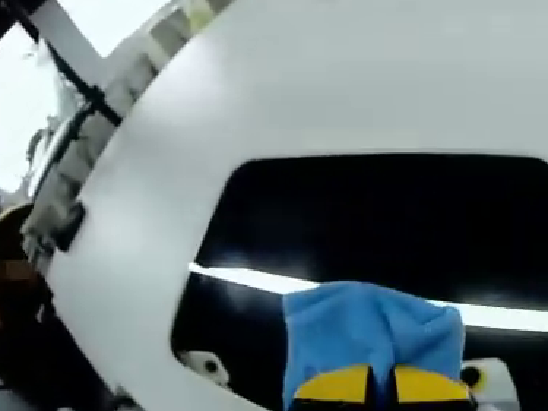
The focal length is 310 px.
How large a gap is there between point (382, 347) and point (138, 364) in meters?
0.21

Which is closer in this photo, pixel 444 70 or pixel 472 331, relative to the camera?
pixel 472 331

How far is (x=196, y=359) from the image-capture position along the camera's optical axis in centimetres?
17.6

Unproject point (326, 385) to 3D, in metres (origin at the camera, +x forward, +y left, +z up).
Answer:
(0.091, -0.015, -0.060)

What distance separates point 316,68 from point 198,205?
175 mm

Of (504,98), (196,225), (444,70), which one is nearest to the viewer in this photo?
(504,98)

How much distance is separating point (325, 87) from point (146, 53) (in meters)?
4.88

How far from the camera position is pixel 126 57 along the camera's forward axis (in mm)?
3982

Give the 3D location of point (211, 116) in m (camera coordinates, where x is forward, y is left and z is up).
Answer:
(0.354, 0.079, 0.105)

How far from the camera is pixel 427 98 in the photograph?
0.19m

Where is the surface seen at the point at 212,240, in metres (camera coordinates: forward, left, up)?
(0.221, 0.045, -0.024)

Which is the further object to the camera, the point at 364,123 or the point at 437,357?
the point at 364,123

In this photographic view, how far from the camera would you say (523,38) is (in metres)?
0.17

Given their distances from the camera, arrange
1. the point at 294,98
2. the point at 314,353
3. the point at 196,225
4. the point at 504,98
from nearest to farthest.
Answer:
the point at 314,353 < the point at 504,98 < the point at 196,225 < the point at 294,98

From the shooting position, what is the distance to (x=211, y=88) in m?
0.41

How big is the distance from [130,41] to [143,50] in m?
0.31

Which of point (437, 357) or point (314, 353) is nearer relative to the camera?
point (437, 357)

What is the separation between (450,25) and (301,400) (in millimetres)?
325

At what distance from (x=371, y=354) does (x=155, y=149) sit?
38.7cm

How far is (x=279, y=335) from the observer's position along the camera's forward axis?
0.15m

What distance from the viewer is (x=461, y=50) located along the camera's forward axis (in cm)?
20.2

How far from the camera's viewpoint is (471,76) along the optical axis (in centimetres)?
18.2

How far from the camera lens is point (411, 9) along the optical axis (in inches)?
11.11
